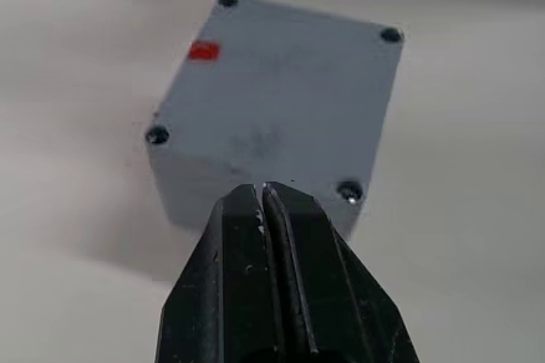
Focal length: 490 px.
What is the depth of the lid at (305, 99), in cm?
16.6
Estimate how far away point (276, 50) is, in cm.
17.5
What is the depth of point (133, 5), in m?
0.280
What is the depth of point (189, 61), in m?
0.174
